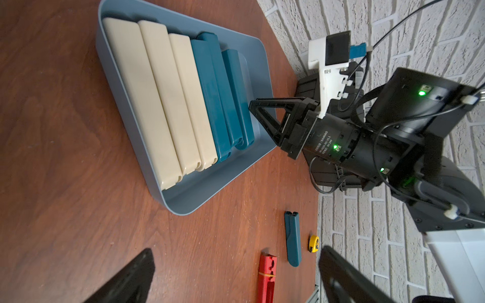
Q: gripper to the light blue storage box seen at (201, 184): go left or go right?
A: left
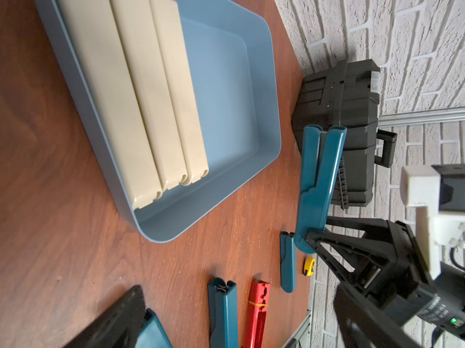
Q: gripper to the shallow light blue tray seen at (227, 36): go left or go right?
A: left
